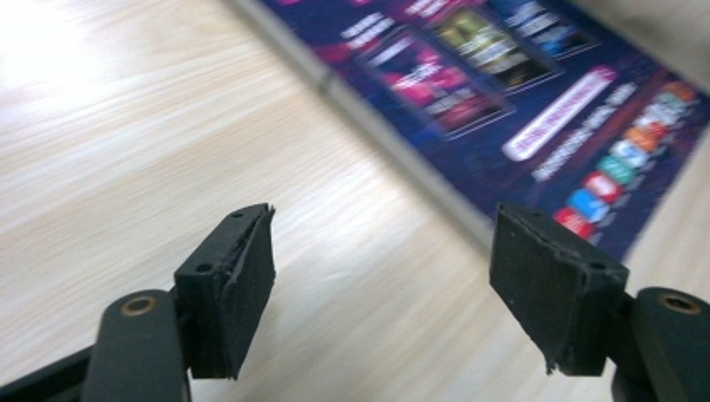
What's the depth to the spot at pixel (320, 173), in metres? 0.145
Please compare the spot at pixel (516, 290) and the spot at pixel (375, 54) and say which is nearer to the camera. spot at pixel (516, 290)
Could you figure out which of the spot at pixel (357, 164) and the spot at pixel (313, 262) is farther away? spot at pixel (357, 164)
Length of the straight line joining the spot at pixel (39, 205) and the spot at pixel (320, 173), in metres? 0.096
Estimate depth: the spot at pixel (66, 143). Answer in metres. 0.132
